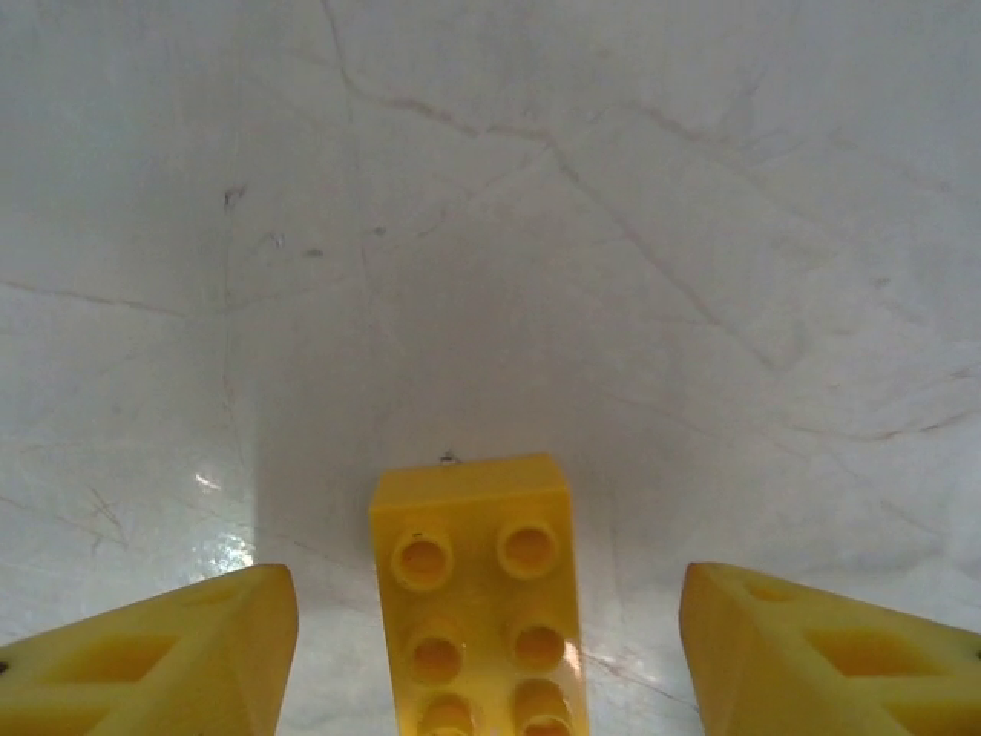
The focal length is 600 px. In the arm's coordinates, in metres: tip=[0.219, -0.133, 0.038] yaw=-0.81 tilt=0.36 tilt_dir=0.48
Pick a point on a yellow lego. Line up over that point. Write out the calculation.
Yellow lego: at (479, 606)
Where the gripper would land: (485, 592)
Offset right in the picture ≈ -0.001 m
Offset up in the picture ≈ -0.002 m
Picture right, in the arm's axes = (cos(yaw), sin(yaw)) = (cos(-0.81), sin(-0.81)) = (0.689, -0.724)
Picture up, in the arm's axes = (-sin(yaw), cos(yaw)) = (0.724, 0.689)
Move = offset right × picture right + offset up × picture up = -0.001 × (0.689, -0.724) + (-0.002) × (0.724, 0.689) = (-0.002, -0.001) m
Goal = tip + move = (0.219, -0.133) + (-0.002, -0.001) = (0.217, -0.134) m
Length of the move = √((-0.002)² + (-0.001)²) = 0.002 m
Lined up before the move (within 0.02 m)? 0.002 < 0.02, so yes
